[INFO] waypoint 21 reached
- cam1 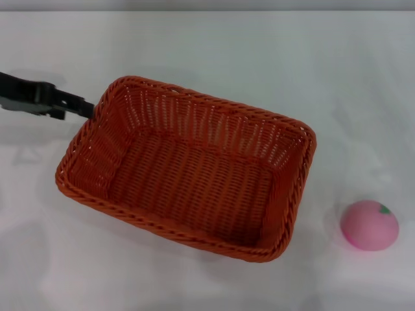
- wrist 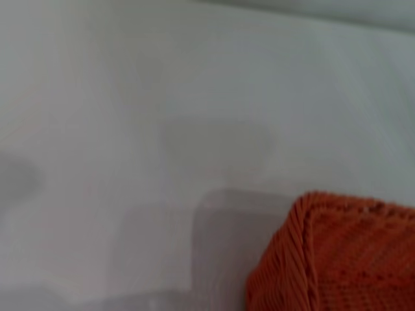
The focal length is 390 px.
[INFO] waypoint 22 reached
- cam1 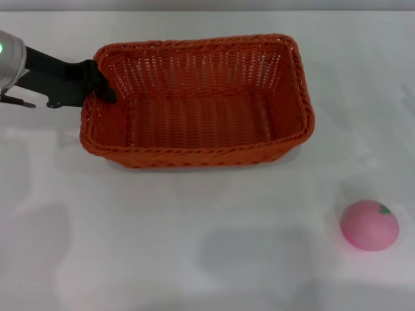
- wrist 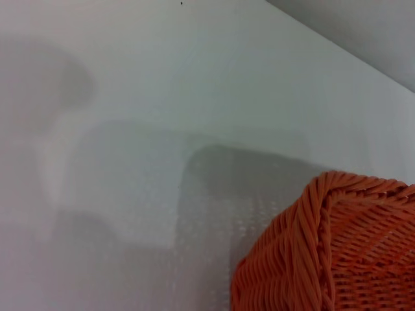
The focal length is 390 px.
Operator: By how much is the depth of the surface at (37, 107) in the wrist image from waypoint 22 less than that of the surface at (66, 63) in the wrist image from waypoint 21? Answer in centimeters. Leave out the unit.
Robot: 9.2
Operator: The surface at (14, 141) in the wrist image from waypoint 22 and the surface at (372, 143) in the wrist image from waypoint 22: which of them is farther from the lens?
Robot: surface at (372, 143) in the wrist image from waypoint 22
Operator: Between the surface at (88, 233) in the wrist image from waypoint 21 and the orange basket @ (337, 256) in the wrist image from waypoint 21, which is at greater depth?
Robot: orange basket @ (337, 256) in the wrist image from waypoint 21
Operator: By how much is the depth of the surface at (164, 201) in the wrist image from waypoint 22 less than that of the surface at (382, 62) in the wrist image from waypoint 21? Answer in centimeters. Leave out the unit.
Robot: 31.8
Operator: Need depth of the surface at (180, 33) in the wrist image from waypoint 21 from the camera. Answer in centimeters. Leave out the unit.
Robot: 38.6
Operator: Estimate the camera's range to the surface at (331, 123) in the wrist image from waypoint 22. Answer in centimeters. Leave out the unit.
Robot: 36.6
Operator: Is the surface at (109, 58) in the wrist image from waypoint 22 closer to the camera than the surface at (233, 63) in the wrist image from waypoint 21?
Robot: Yes
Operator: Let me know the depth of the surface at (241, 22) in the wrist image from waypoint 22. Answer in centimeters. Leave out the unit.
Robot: 32.5
